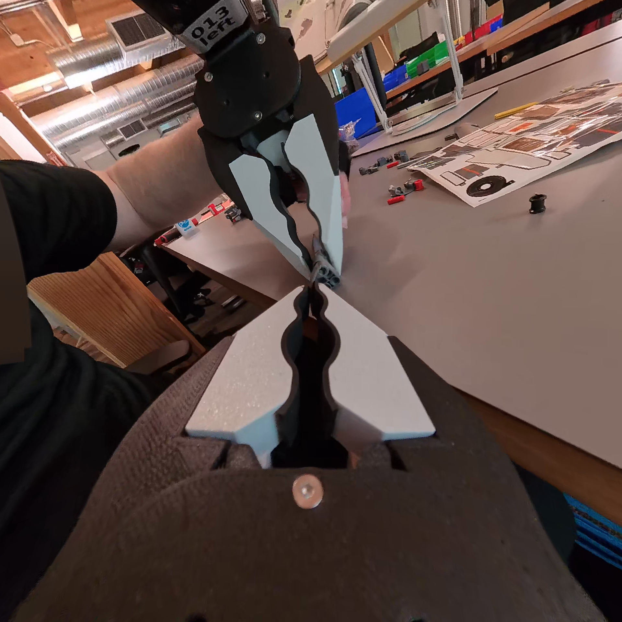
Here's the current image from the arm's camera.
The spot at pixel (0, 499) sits 13.5 centimeters from the camera.
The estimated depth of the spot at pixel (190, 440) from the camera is 6.2 centimeters.
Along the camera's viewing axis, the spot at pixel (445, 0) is 36.0 centimeters out.
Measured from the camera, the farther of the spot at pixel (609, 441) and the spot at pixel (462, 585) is the spot at pixel (609, 441).
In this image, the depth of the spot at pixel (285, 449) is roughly 13.4 centimeters.
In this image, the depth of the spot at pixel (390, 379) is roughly 7.8 centimeters.
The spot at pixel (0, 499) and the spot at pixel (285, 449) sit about 15.0 centimeters from each other.
